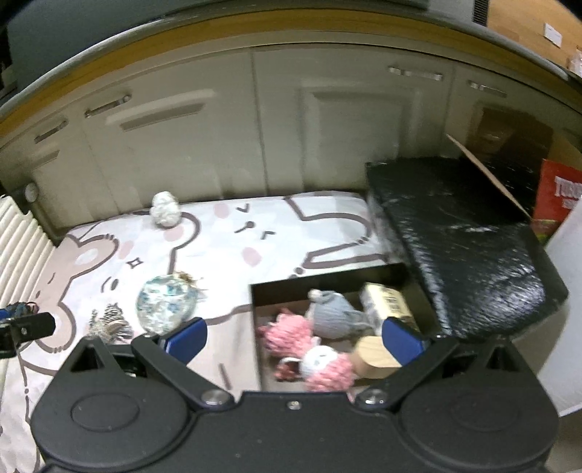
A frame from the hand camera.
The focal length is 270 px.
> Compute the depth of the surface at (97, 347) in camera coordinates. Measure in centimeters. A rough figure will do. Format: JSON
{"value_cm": 7}
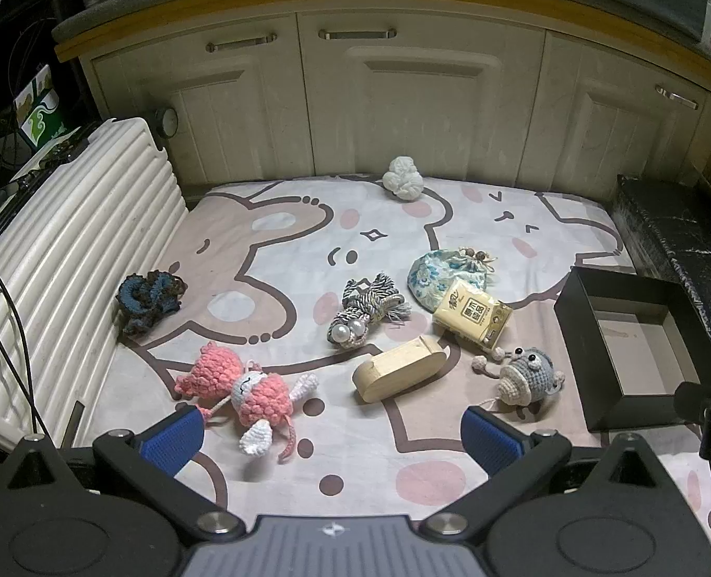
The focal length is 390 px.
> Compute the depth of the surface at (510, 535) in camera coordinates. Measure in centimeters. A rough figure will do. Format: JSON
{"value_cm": 5}
